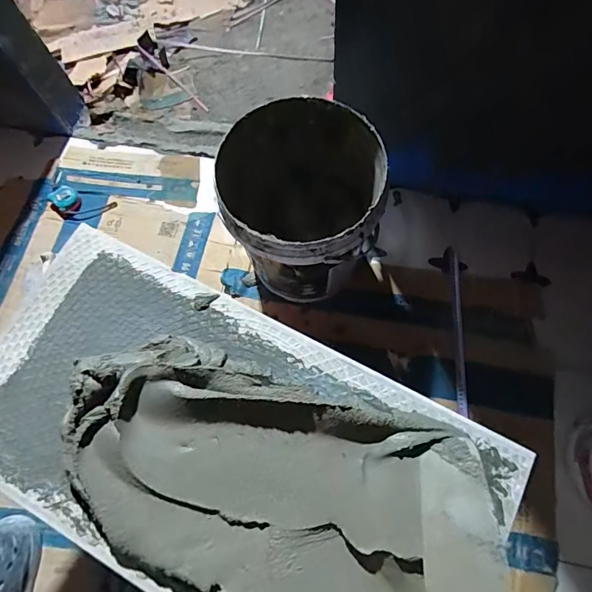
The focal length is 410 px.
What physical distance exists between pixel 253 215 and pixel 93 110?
0.714 meters

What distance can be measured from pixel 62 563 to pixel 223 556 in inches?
21.82

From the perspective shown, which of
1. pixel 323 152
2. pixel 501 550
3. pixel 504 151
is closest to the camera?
pixel 501 550

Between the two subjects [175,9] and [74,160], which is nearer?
[74,160]

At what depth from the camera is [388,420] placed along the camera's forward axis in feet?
1.894

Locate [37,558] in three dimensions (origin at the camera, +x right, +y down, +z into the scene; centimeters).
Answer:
(-53.4, 54.1, 85.1)

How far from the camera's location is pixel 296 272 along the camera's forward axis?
80.4cm

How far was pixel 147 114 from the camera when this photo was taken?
125.2 cm

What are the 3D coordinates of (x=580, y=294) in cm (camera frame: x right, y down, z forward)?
(70.0, -0.5, 101.6)

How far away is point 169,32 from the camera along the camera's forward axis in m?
1.353

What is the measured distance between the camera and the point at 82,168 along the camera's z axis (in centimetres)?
118.5

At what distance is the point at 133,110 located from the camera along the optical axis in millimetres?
1247

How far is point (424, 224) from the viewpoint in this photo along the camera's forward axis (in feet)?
3.690

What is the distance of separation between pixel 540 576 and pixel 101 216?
1.308 meters

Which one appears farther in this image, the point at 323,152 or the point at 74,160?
the point at 74,160

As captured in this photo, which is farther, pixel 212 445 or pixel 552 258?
pixel 552 258

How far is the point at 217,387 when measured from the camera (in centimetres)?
59.9

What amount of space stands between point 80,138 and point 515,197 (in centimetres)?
123.2

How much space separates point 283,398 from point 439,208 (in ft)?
2.461

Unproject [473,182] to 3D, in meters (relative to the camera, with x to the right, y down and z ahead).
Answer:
(0.449, -0.287, 1.047)

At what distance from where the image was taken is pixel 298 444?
0.592 metres

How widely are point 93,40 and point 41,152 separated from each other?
50.0 centimetres

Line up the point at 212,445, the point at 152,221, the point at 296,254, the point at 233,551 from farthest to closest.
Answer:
the point at 152,221 → the point at 296,254 → the point at 212,445 → the point at 233,551
